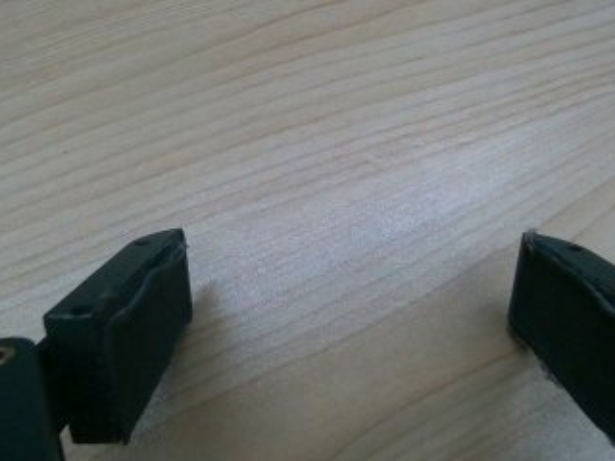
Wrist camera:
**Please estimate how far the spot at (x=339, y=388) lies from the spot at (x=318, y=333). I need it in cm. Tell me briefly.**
About 1.4cm apart.

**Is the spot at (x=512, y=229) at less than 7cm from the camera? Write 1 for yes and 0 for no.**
0

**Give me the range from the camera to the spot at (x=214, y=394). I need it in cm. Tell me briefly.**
Maybe 9.9cm.

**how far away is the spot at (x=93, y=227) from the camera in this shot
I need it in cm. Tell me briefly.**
11.8cm, roughly.

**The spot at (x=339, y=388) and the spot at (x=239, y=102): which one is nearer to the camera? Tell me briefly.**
The spot at (x=339, y=388), by the look of it.

